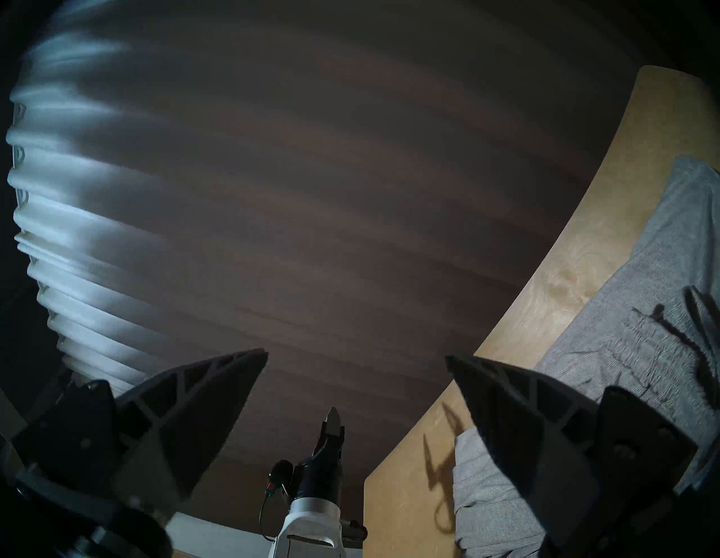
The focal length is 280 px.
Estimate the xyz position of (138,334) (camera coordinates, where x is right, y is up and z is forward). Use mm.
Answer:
(-1120, -298, 1274)

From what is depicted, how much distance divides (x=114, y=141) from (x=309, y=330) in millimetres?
1030

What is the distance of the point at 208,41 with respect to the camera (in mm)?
628

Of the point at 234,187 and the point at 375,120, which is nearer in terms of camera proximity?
the point at 375,120

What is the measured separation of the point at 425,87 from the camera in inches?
26.79

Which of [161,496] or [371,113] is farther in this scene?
[371,113]

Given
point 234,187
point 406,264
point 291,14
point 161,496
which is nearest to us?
point 161,496

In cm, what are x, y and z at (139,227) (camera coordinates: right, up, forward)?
(-83.5, 18.8, 95.6)

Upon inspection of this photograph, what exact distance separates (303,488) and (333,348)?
85.8 cm

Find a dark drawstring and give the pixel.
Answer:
[677,331]

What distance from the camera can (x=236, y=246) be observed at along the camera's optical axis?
38.43 inches

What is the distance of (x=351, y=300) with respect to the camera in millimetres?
1078

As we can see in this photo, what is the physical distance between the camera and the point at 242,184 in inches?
33.52

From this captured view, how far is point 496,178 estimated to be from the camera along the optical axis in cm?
79.7

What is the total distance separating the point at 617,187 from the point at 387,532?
2.756 ft

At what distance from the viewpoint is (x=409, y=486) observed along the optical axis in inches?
22.41

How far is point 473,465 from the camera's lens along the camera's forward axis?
379 mm

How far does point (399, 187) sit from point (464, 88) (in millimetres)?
325
